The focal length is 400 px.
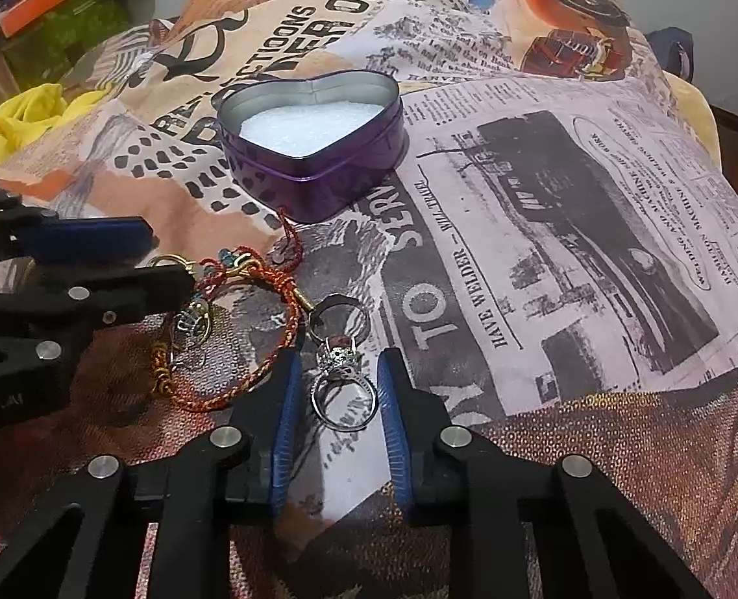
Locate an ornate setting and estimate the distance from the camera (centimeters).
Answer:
[343,386], 12.8 centimeters

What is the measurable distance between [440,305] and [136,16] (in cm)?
190.3

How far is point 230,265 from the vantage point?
6.31 inches

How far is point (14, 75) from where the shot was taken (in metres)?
0.976

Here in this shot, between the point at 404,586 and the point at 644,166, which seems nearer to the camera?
the point at 404,586

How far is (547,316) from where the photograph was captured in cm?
13.4

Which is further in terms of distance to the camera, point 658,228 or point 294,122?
point 294,122

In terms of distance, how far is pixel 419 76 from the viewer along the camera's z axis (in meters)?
0.258

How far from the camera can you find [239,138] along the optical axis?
16.6cm

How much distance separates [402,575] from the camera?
0.287ft

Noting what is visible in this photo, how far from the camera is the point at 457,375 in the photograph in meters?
0.127

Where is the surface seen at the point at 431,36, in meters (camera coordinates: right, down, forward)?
(0.056, -0.211, 0.273)

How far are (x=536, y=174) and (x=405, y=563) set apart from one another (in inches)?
7.01

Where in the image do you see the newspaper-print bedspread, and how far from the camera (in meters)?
(574, 223), 0.162 meters

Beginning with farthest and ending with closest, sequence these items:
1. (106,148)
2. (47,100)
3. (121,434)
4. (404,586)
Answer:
(47,100), (106,148), (121,434), (404,586)

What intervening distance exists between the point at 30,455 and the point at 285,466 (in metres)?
0.105

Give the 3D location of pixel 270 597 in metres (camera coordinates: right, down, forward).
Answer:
(-0.023, 0.079, 0.082)

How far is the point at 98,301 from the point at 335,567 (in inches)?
3.99

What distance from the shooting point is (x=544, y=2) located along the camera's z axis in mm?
432
